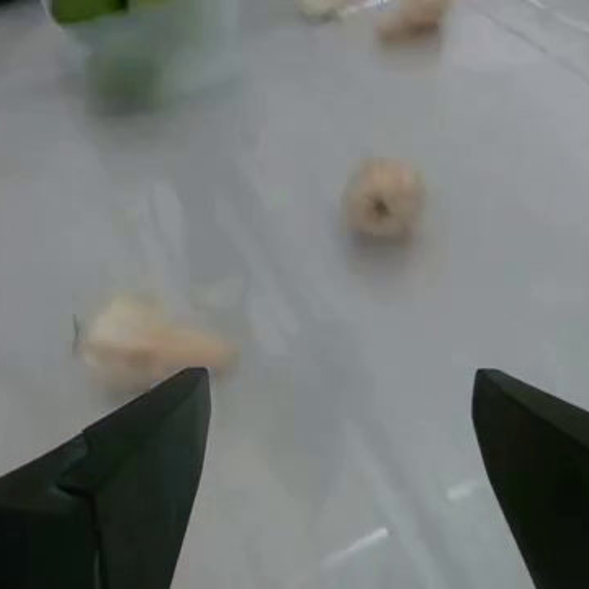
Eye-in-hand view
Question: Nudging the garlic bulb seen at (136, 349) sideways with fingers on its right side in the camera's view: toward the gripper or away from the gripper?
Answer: away from the gripper

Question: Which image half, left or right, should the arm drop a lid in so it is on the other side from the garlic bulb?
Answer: right

